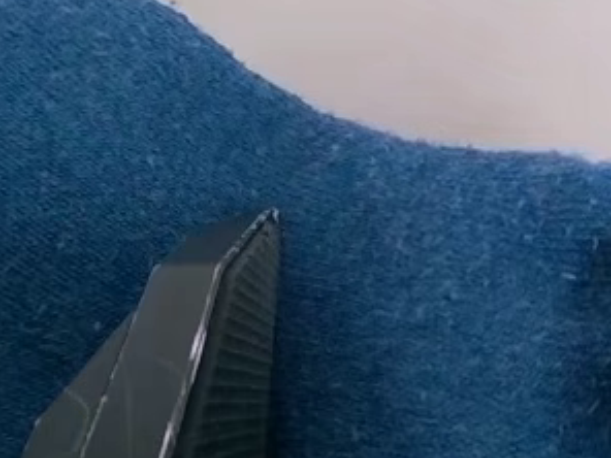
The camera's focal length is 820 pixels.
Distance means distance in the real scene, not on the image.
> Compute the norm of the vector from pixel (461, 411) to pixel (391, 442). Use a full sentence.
The segment joining pixel (461, 411) and pixel (391, 442) has a length of 0.9 cm.
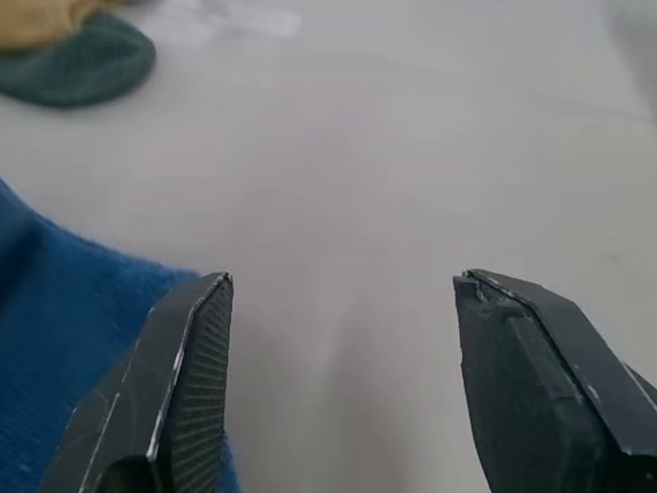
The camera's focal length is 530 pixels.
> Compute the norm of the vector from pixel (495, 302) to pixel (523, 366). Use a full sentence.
The segment joining pixel (495, 302) and pixel (523, 366) has a length of 1.6 cm.
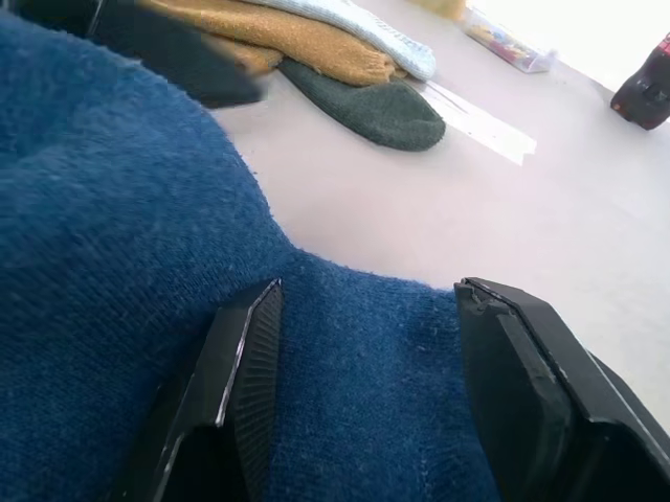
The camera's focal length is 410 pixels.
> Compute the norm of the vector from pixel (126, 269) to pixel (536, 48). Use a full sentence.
The segment joining pixel (126, 269) and pixel (536, 48) has a length of 50.8 cm.
